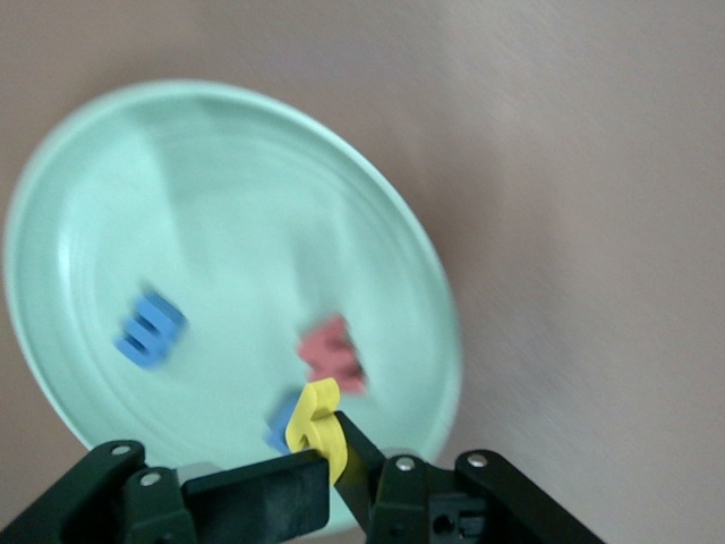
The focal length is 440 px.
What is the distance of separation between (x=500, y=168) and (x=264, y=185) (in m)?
0.09

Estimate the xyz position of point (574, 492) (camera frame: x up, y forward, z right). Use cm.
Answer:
(-9.8, 19.7, 9.5)

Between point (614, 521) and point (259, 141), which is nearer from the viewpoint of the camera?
point (259, 141)

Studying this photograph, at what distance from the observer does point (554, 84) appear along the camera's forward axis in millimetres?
149

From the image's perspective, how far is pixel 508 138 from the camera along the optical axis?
0.517 ft

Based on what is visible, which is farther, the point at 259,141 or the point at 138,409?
the point at 138,409

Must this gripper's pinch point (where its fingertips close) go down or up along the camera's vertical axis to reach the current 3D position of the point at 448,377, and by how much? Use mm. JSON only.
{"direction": "up", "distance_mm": 24}

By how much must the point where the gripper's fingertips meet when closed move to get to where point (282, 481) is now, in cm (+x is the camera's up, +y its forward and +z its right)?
(1.0, -5.3, -1.1)

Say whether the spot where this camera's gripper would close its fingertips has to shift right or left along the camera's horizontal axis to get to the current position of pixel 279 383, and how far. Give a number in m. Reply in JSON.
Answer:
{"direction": "left", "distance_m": 0.031}

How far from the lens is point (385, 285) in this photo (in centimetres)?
18.2

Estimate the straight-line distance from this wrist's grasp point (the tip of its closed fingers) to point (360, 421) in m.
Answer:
0.04

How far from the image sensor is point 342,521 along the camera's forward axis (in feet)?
0.29

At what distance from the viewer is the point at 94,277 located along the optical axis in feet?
0.68

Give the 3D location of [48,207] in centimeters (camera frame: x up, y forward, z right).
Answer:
(2.9, 18.6, -13.6)

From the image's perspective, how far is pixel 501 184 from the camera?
16.3 centimetres

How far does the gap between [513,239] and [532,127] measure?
4.1cm

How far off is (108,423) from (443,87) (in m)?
0.22

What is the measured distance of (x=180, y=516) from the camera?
88 mm

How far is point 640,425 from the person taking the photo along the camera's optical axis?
18.1cm

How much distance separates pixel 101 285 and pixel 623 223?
228mm

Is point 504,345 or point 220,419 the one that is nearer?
point 504,345

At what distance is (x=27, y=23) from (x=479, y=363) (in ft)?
0.77

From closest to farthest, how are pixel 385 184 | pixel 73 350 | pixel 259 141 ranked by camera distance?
pixel 385 184
pixel 259 141
pixel 73 350

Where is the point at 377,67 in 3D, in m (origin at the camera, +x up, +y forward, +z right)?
(0.076, 0.159, 0.004)

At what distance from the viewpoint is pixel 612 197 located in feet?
0.51

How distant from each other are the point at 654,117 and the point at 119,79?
0.20 meters

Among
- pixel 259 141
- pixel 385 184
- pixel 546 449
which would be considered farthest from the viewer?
pixel 546 449
